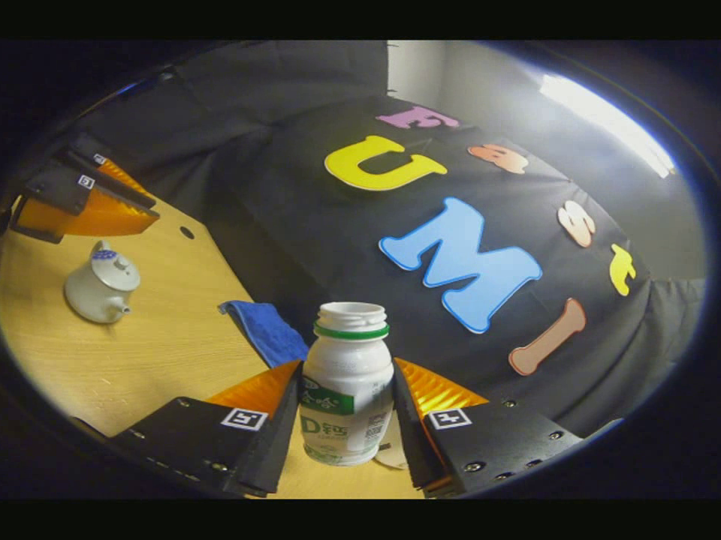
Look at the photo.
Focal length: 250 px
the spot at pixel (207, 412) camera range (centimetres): 6
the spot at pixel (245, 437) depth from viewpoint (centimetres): 5
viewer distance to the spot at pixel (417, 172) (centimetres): 68
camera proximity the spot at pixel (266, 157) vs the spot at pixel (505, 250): spot at pixel (505, 250)
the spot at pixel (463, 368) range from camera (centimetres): 45
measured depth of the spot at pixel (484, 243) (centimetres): 55
